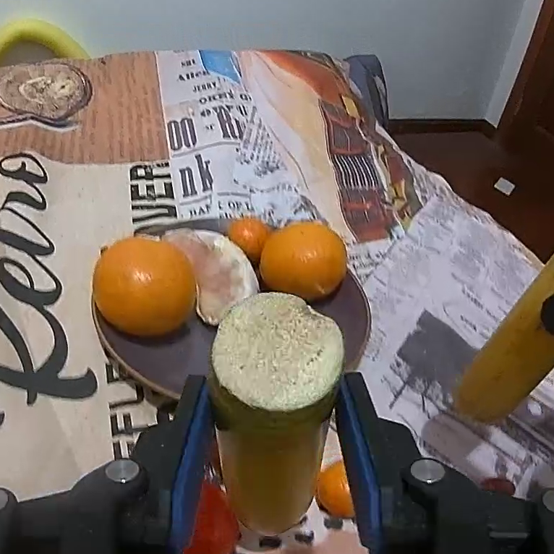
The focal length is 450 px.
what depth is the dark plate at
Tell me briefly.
Estimated at 0.264 m.

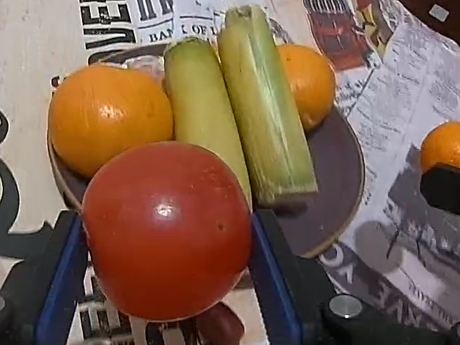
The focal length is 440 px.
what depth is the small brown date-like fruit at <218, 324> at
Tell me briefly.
Estimated at 0.186 m.

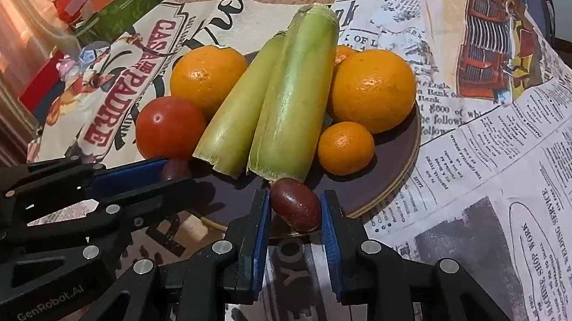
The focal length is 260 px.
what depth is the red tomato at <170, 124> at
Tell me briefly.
Estimated at 0.147 m.

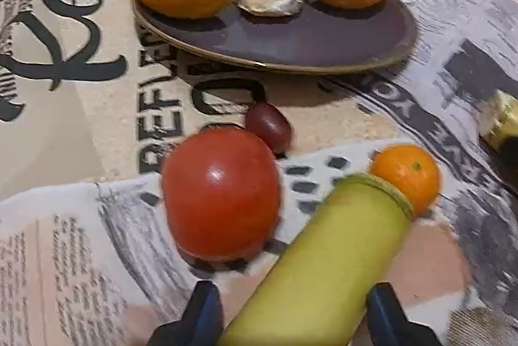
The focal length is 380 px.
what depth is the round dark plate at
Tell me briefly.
Estimated at 0.229 m.

